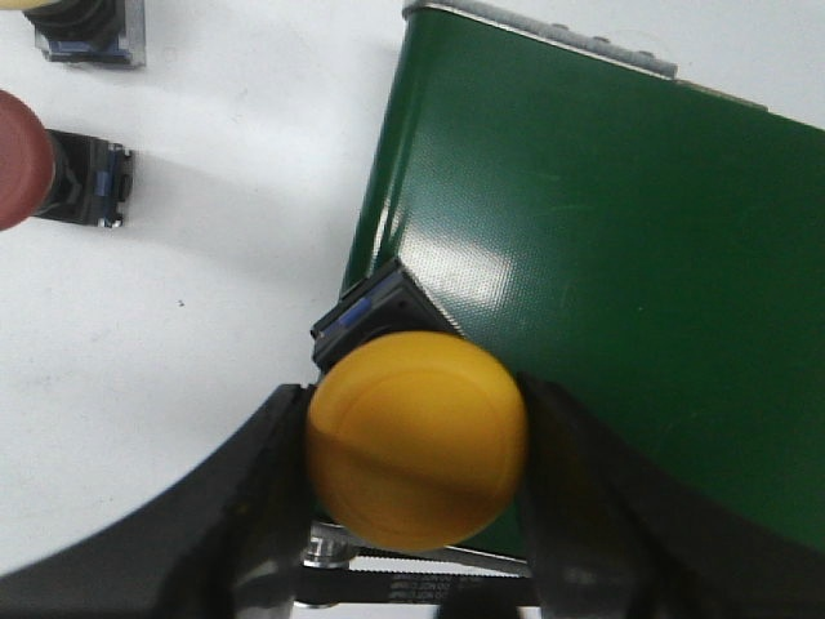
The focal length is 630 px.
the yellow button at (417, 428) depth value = 0.11 m
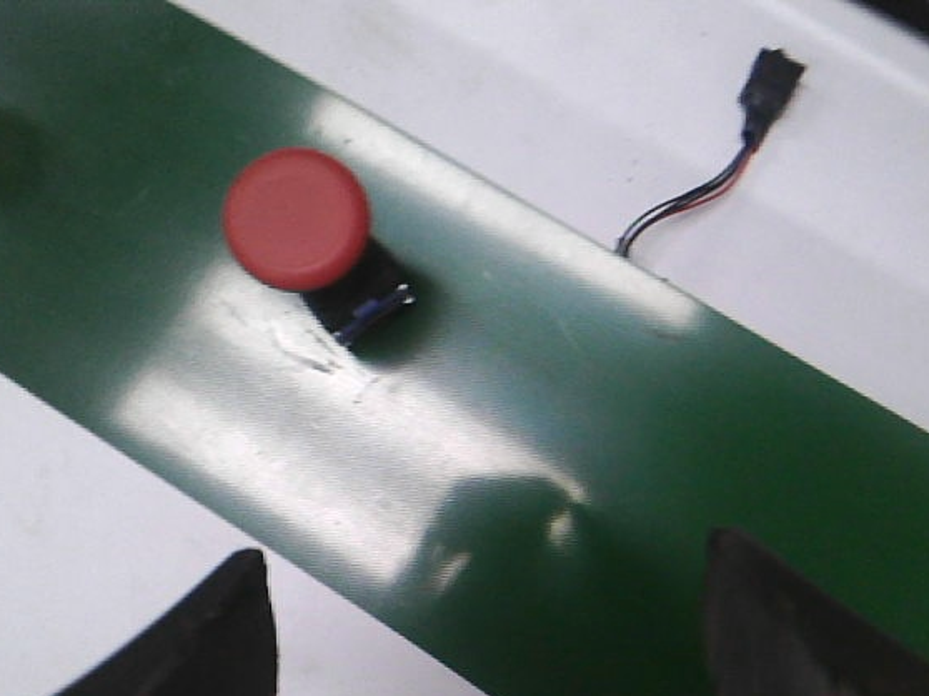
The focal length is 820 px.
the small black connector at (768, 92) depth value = 0.35 m
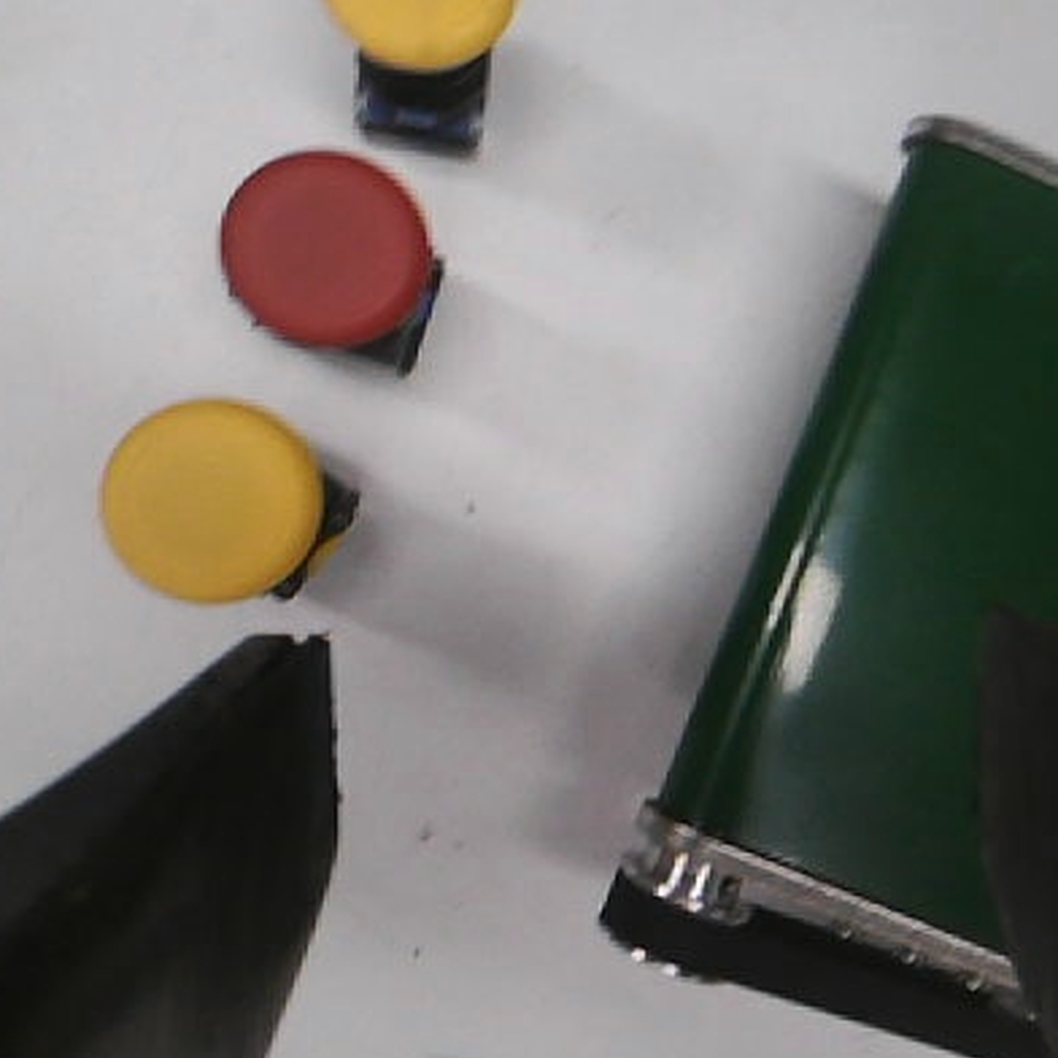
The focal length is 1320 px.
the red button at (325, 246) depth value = 0.25 m
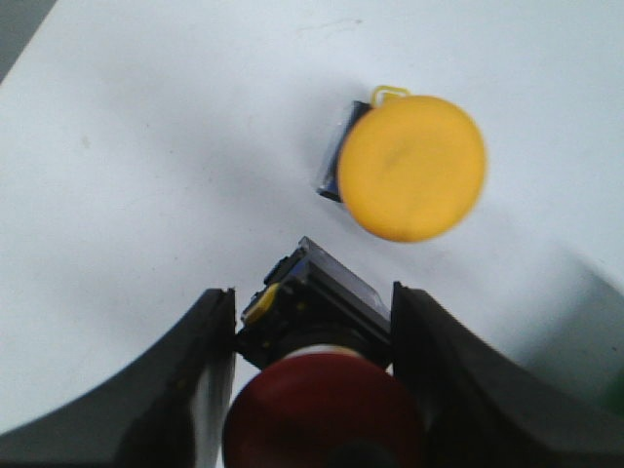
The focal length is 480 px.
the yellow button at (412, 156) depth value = 0.12 m
